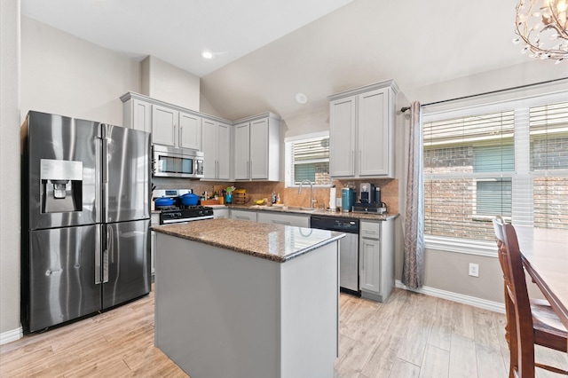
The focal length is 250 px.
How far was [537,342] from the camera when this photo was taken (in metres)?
1.19

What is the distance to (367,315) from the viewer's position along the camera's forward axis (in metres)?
2.46

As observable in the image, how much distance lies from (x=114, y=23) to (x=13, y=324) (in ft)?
10.6

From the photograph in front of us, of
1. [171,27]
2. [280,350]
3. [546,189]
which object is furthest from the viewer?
[171,27]

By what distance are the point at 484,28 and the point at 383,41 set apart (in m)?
0.91

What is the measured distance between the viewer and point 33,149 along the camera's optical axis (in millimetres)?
2086

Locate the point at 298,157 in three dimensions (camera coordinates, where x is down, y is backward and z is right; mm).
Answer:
(-546, -4301, 254)

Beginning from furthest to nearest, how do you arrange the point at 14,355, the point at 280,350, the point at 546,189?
the point at 546,189 > the point at 14,355 > the point at 280,350

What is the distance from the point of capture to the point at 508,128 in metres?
2.62

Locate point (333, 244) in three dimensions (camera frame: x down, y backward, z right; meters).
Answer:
(0.36, -1.59, 0.32)

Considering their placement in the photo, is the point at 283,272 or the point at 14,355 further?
the point at 14,355

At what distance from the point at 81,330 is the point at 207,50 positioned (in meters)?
3.55

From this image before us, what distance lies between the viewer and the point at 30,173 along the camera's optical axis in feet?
6.88

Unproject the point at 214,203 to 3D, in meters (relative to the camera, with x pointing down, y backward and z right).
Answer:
(0.26, -4.47, -1.26)

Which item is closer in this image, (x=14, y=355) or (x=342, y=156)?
(x=14, y=355)

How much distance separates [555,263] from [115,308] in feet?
11.5

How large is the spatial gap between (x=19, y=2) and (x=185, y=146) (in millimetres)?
2153

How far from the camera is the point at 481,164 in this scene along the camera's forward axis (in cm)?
276

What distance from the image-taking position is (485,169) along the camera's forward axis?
2734 millimetres

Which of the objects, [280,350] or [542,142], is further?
[542,142]

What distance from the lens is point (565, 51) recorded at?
1479 millimetres

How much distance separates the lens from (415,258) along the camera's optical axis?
9.55 ft

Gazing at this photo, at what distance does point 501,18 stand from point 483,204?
1811 millimetres
